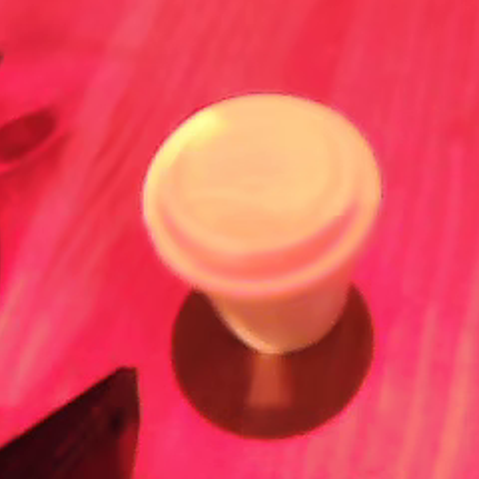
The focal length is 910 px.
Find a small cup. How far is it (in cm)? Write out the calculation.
Position in the image: (264, 188)
Edges: (197, 286), (355, 128)
Size in the image = sqrt((355 - 197)^2 + (286 - 128)^2) = 223 px
Real size: about 3.4 cm
Depth = focal length * real size / size in the image = 910 * 3.4 / 223 = 13.9 cm
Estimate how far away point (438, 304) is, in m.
0.169
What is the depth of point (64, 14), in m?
0.217
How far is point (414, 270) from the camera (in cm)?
17.3
